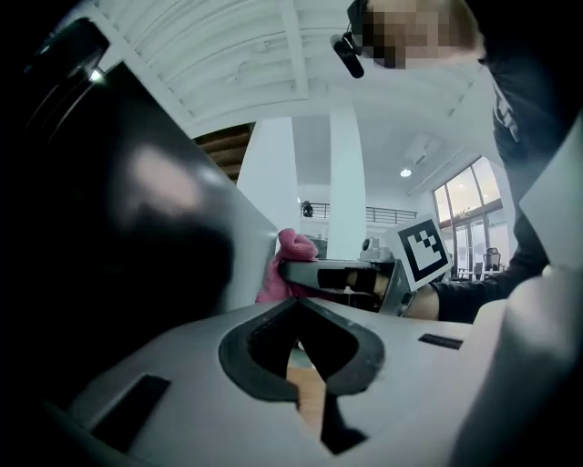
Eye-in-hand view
camera-to-spot at x=354, y=147 distance ... 0.87 meters
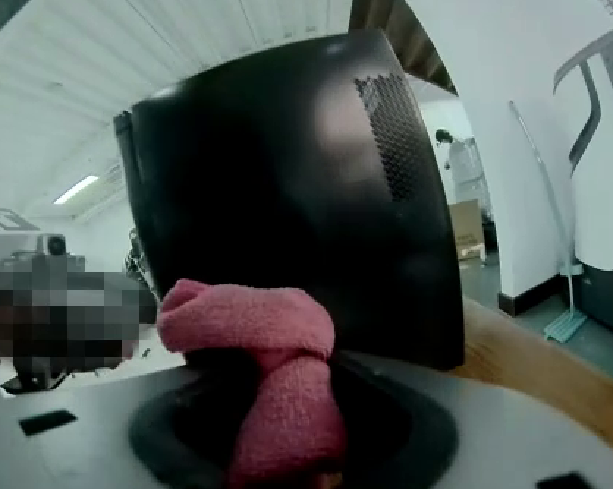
camera-to-spot at x=119, y=98 distance ... 1.67 meters
